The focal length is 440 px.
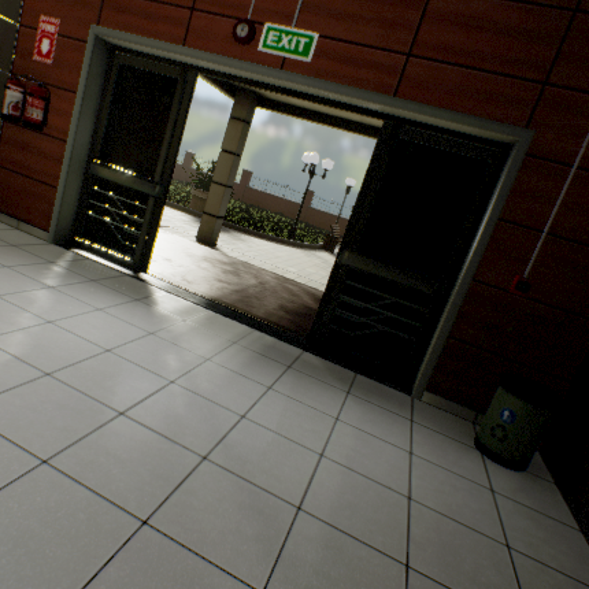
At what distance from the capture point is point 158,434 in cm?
218

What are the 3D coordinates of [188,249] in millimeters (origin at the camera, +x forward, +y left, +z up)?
(6515, 1631, 678)

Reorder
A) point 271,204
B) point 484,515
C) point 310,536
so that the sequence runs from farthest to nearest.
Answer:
point 271,204, point 484,515, point 310,536

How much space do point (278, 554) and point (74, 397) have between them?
1271 mm

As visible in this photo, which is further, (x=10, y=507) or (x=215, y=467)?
(x=215, y=467)

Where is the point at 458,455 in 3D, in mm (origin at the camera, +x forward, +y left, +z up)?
(3097, -1091, -1085)

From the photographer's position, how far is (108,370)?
2585 millimetres

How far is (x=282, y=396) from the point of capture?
3.04 meters

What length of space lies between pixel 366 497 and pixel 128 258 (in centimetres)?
357

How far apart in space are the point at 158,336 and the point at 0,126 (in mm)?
3371

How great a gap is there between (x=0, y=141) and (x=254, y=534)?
5009 mm

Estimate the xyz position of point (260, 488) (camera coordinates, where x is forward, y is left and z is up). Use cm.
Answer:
(208, 17, -90)

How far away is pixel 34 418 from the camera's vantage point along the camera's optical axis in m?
1.98

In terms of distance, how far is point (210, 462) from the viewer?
212cm

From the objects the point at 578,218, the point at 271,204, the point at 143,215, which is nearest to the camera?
the point at 578,218

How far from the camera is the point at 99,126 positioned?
4.55 meters

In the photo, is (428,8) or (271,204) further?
(271,204)

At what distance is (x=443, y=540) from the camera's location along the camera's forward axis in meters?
2.19

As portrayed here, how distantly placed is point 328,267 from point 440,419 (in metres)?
10.2

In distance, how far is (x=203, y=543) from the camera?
167 cm

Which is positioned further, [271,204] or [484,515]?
[271,204]

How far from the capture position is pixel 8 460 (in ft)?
5.57

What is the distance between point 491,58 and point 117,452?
3639 mm
